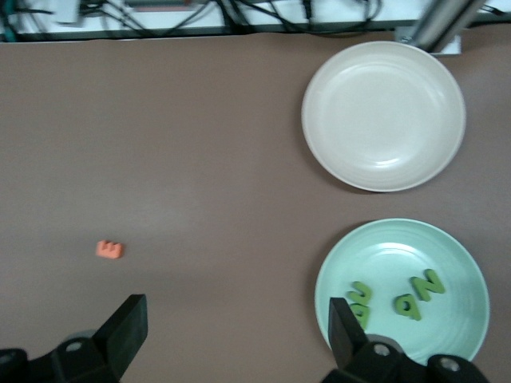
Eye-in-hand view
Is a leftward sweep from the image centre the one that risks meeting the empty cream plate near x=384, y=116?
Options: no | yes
no
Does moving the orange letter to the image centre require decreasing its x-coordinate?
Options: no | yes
no
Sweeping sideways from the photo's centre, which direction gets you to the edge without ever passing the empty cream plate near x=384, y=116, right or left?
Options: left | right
left
